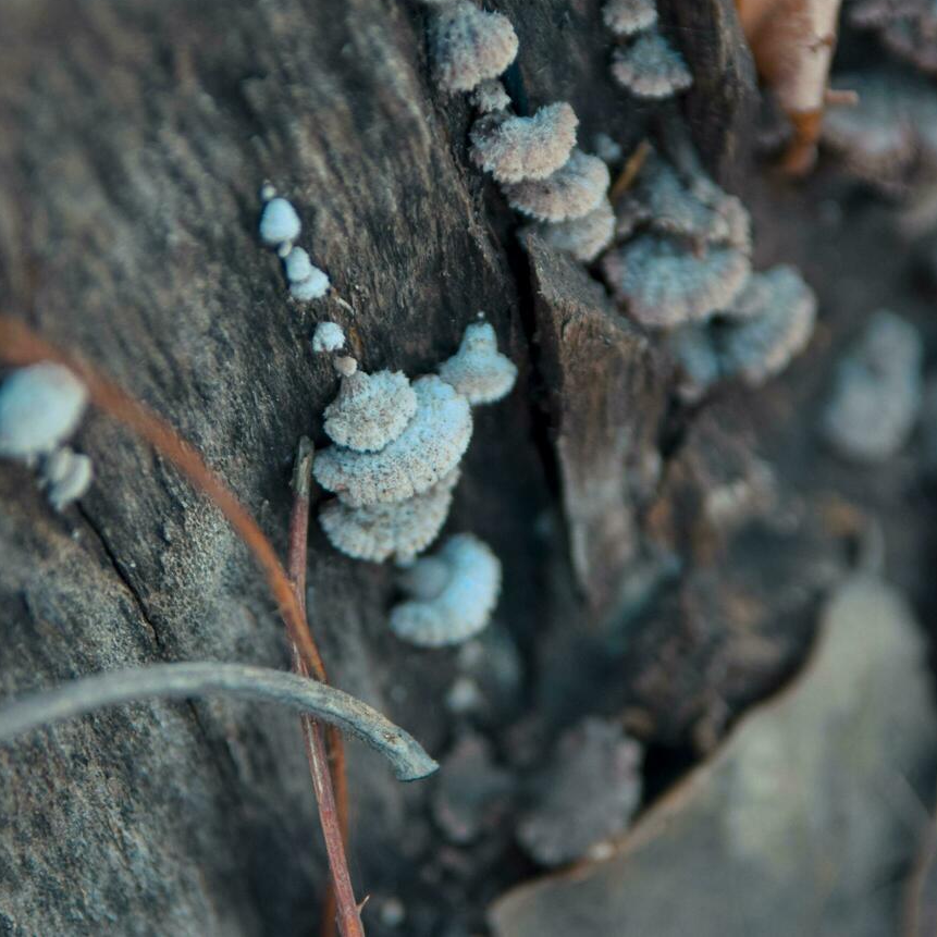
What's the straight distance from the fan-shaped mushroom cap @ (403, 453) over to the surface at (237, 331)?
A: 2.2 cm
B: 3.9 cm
A: 2.2 cm
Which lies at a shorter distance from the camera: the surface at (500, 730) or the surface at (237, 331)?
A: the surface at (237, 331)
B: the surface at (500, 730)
A: the surface at (237, 331)
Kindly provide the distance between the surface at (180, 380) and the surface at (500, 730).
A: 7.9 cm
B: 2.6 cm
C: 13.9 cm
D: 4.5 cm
A: 7.9 cm
